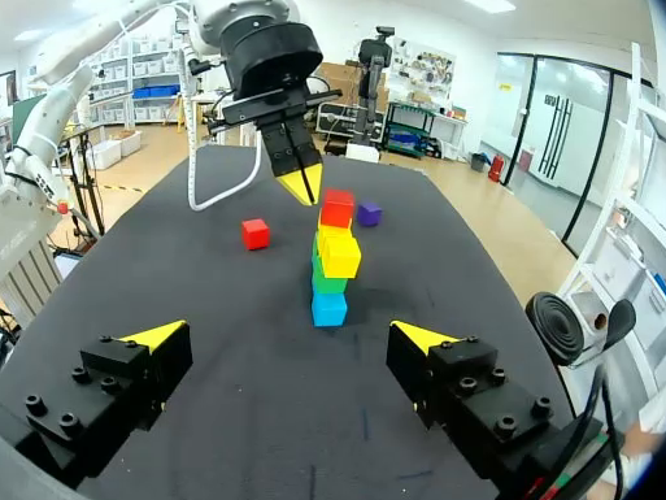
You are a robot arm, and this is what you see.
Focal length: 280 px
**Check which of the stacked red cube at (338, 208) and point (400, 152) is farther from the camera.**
The more distant is point (400, 152).

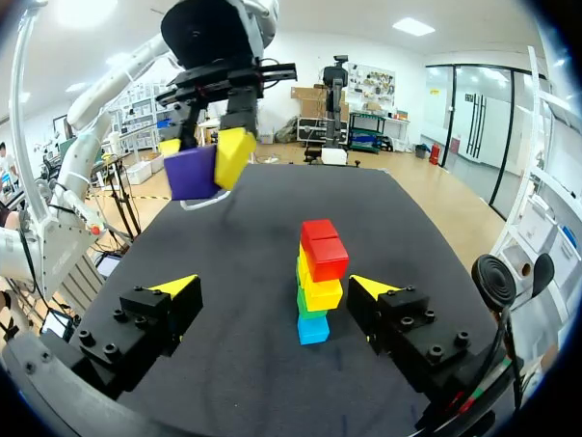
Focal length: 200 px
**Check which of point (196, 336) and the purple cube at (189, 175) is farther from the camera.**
The more distant is point (196, 336).

